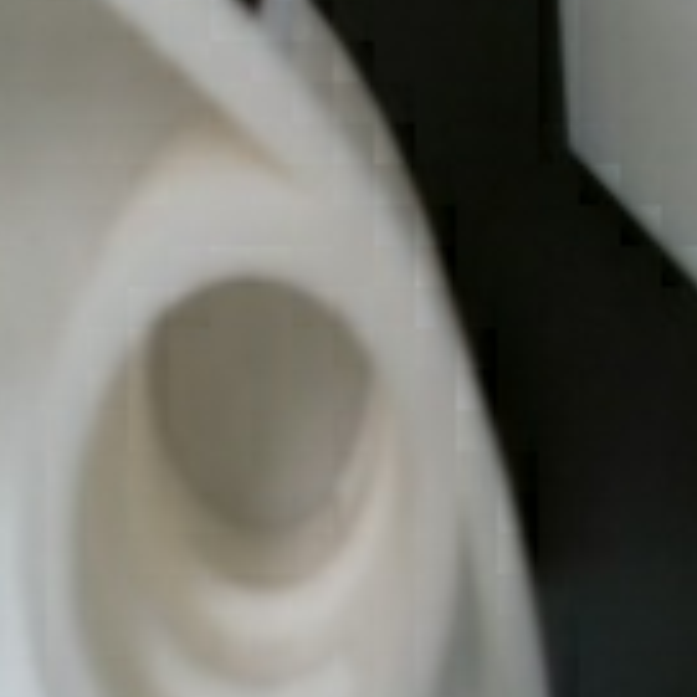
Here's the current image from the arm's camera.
> Guess how far the point at (591, 176) is from the lens.
~8.9 centimeters
> How far is the point at (591, 320) located from the point at (591, 176)?
~0.9 centimeters
> Now find how far the point at (566, 612) is from the point at (643, 53).
~4.4 centimeters
> Straight-line distance, the point at (561, 279) to the point at (545, 392)?
~0.8 centimeters
> What is the distance between the camera and the point at (591, 684)?
~9.9 centimeters
> Distance from camera to the point at (561, 279) minus distance to the point at (643, 53): what is it?
~2.3 centimeters
> Camera-to-point at (545, 392) range?
~9.2 centimeters
